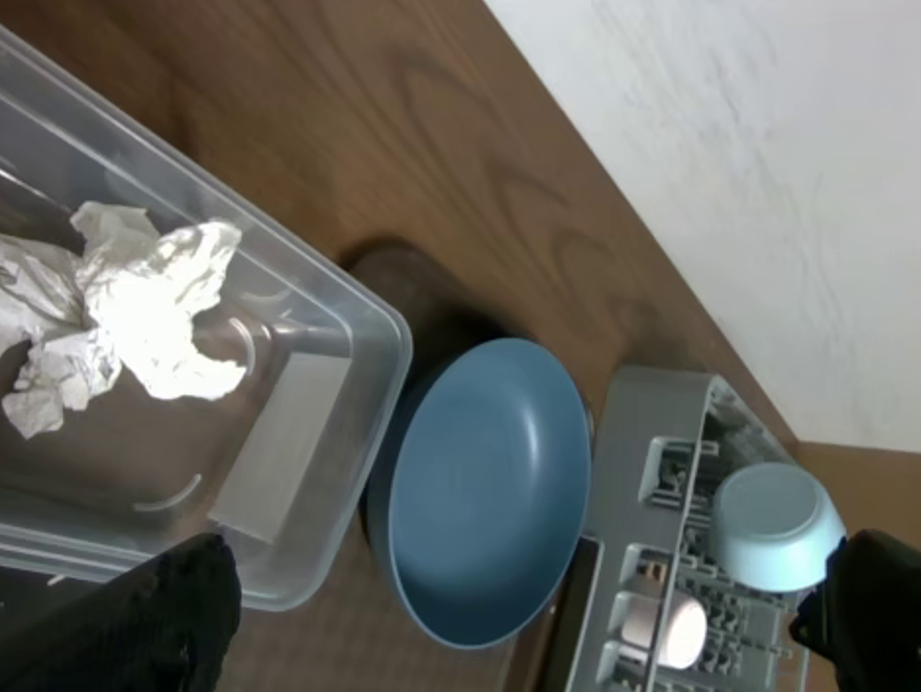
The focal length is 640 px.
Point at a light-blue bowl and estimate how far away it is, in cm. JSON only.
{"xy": [478, 492], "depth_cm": 47.3}
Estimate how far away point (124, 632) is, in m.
0.070
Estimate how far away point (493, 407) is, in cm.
48.0
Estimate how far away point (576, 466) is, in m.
0.505
